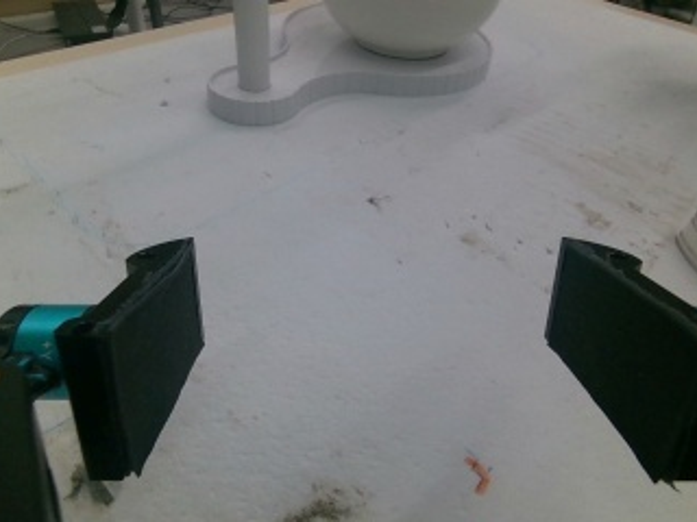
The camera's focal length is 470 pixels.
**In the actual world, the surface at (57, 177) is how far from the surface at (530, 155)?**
10.5 in

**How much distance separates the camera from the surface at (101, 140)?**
That's 10.2 in.

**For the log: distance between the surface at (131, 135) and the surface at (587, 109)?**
~12.2 in

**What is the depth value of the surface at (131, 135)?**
10.5 in, roughly.

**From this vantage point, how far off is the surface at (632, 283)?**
About 3.3 in.

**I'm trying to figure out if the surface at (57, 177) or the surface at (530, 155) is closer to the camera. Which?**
Should be the surface at (57, 177).

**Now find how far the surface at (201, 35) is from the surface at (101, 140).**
Roughly 6.6 in in a straight line.

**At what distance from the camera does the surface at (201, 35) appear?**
The camera is 14.9 in from the surface at (201, 35).

